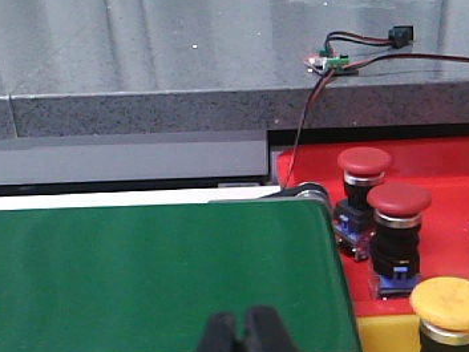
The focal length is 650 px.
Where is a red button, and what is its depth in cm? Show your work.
Position in the image: (392, 198)
Edges: (368, 199), (431, 199)
Apparent size = 431 - 368 = 63 px
Actual size: about 3.7 cm
Distance from the camera = focal length * actual size / apparent size = 650 * 3.7 / 63 = 38.2 cm
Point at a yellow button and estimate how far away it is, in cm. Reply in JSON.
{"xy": [448, 303], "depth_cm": 30.5}
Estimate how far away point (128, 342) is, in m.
0.303
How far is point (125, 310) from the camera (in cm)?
32.6
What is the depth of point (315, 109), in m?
0.565
